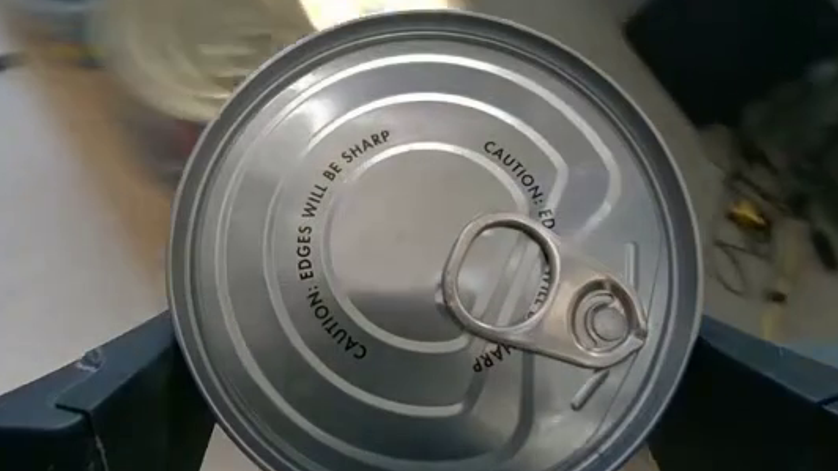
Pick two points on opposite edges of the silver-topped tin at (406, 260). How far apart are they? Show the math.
Physical size ≈ 8.1 cm
Opposite edges: (170, 260), (700, 260)
Apparent size = 700 - 170 = 530 px
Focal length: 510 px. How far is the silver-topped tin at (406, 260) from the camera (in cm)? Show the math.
Distance from the camera = focal length * physical size / apparent size = 510 * 8.1 / 530 = 7.8 cm
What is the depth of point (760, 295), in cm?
203.5
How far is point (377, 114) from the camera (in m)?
0.081
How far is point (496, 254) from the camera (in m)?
0.074
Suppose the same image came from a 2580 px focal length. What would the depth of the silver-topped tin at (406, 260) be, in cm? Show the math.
Distance from the camera = focal length * physical size / apparent size = 2580 * 8.1 / 530 = 39.4 cm
